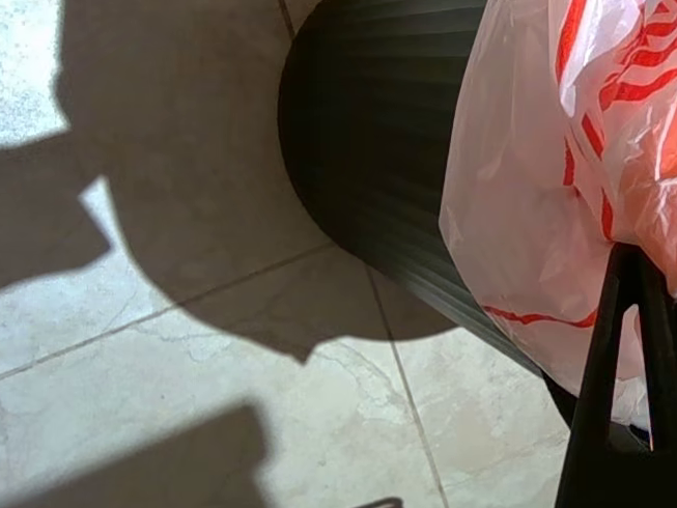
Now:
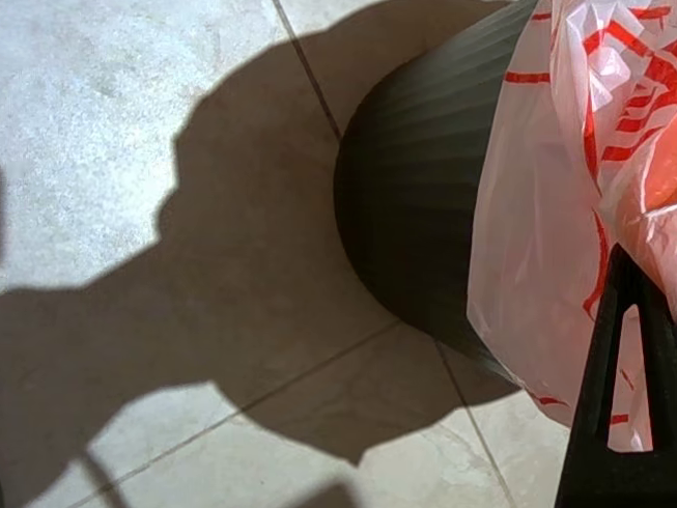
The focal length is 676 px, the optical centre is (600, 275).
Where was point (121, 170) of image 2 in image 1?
[30, 27]
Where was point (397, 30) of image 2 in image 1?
out of view
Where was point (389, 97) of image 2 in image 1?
[357, 2]
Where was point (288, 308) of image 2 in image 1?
[213, 213]
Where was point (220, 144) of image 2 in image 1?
[154, 19]
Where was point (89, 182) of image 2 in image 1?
out of view
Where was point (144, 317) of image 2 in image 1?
[43, 201]
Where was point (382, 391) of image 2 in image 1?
[305, 314]
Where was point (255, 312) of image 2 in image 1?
[175, 213]
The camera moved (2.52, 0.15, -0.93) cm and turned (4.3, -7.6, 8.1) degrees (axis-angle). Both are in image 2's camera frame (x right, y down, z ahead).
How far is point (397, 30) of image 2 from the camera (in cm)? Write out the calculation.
Match in image 1: out of view, so can't triangulate
Depth by eye ≈ 44.3 cm
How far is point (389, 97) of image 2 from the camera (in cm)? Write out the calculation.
Match in image 1: (357, 2)
Lens distortion: small
Corrected for the turn = (357, 2) rotated by (-4.3, 7.6, -8.1) degrees = (429, 97)
Disparity in x = 429 − 389 = 40 px
Pixels from centre = 429 − 600 = -171 px
Depth = (focal length × move right − pixels from centre × move ahead) ÷ disparity = (676 × 2.52 − (-171) × (-0.93)) ÷ 40 = (1703.52 − 159.03) ÷ 40 = 1544.49 ÷ 40 = 38.6 cm
